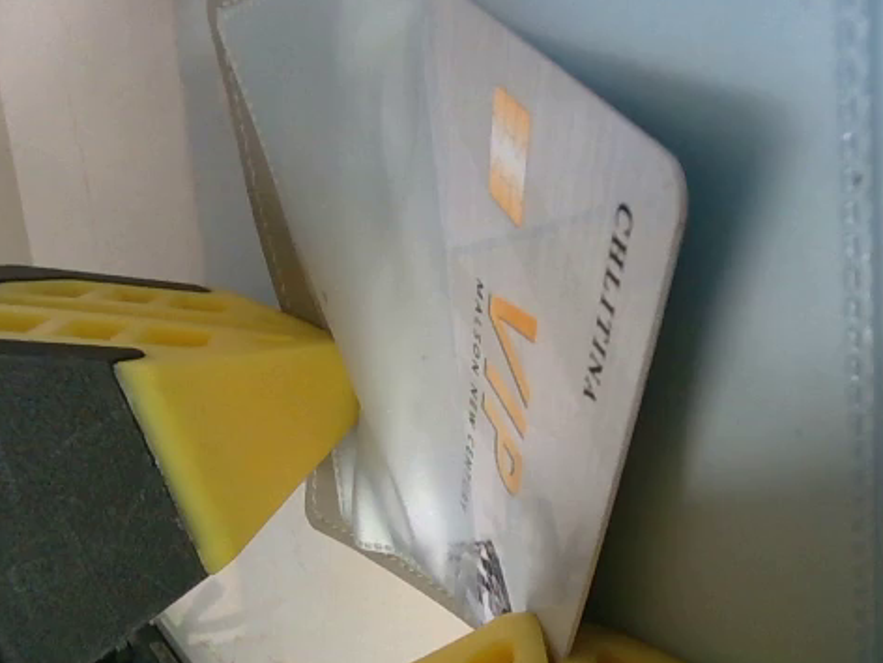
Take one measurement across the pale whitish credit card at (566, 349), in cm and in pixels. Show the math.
Physical size ≈ 5.6 cm
Edges: (551, 62), (581, 606)
Size in pixels = √((581 - 551)² + (606 - 62)²) = 545 px
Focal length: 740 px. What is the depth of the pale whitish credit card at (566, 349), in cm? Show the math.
Depth = focal length × physical size / size in pixels = 740 × 5.6 / 545 = 7.6 cm
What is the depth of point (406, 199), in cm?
10.5
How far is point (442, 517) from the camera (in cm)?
11.2
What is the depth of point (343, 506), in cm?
14.9
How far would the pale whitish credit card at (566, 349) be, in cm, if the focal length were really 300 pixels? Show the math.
Depth = focal length × physical size / size in pixels = 300 × 5.6 / 545 = 3.1 cm
